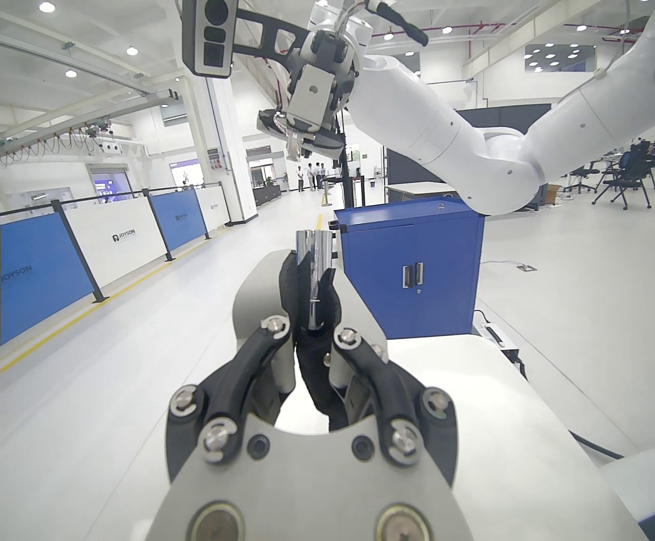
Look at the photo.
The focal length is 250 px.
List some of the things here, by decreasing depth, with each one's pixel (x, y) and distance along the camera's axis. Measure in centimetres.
- white barrier panel: [458, 95]; 574.3 cm
- white barrier panel: [213, 208]; 542.9 cm
- blue barrier panel: [180, 219]; 437.2 cm
- cardboard box: [552, 189]; 374.1 cm
- white barrier panel: [115, 239]; 305.9 cm
- blue metal cabinet: [414, 264]; 110.5 cm

